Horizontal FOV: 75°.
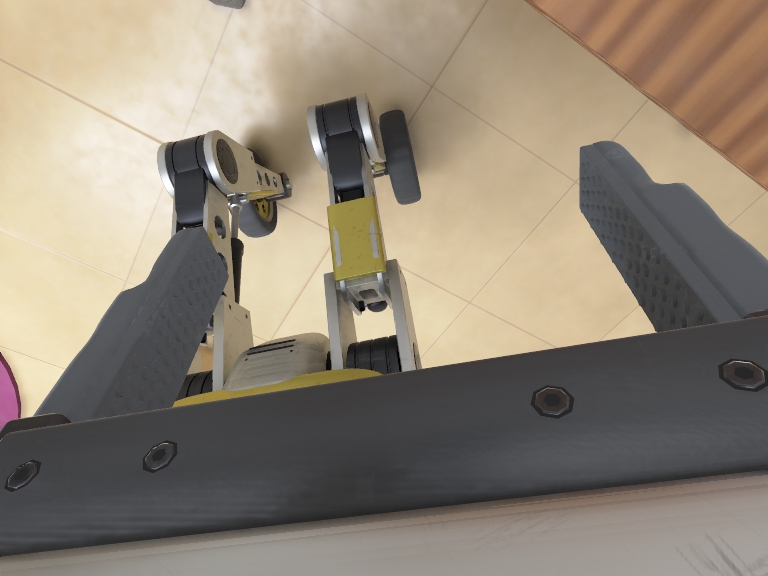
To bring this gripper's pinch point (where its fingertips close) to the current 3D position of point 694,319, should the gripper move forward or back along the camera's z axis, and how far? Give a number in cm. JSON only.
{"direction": "back", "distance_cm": 6.4}

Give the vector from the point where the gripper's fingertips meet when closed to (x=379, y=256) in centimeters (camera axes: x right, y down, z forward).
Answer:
(-0.7, -1.9, 49.3)

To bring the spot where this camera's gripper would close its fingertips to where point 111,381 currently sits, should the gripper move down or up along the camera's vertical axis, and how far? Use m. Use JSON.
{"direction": "down", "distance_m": 0.041}

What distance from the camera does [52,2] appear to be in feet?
3.440

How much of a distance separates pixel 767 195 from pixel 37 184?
1.893 m

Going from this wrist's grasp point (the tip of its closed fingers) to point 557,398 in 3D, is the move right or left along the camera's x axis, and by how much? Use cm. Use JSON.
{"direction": "right", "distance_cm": 1.9}

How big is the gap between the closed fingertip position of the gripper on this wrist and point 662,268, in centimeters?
7.8

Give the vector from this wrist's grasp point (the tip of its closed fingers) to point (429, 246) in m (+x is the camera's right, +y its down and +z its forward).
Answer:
(0.125, -0.094, 1.246)

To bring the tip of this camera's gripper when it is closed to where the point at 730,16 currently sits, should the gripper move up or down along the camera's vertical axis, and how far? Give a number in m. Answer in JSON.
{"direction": "up", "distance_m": 0.189}

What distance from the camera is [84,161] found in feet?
4.082

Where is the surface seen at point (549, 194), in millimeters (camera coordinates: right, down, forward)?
(433, -245, 1313)

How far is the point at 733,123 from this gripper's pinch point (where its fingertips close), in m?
0.434

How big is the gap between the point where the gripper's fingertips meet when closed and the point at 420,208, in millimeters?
1198

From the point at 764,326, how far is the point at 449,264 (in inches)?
54.38

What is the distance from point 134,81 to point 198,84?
0.143 metres

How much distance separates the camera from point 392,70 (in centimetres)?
113.4

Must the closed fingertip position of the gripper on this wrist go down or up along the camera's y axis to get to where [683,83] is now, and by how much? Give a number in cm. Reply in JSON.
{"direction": "up", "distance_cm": 14.9}

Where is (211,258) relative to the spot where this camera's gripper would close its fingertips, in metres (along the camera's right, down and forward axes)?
(-0.054, 0.012, 0.003)

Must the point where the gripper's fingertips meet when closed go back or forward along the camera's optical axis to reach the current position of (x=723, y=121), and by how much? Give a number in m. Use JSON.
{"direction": "forward", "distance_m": 0.285}

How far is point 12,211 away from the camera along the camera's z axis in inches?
51.90
